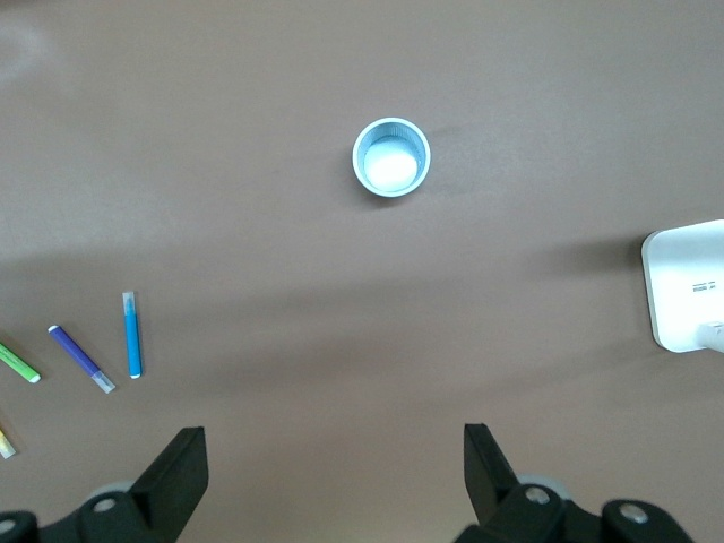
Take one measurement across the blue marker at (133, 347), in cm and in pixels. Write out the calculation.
Actual size ≈ 13.3 cm
Edges: (129, 292), (136, 378)
Size in the image = √((136 - 129)² + (378 - 292)²) = 86 px
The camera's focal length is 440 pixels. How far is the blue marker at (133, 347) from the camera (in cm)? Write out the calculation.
Depth = focal length × actual size / size in the image = 440 × 13.3 / 86 = 68.0 cm
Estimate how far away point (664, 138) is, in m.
0.569
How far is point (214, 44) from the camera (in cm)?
59.5
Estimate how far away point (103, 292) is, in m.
0.655
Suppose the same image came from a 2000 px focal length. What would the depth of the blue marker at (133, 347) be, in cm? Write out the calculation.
Depth = focal length × actual size / size in the image = 2000 × 13.3 / 86 = 309.3 cm
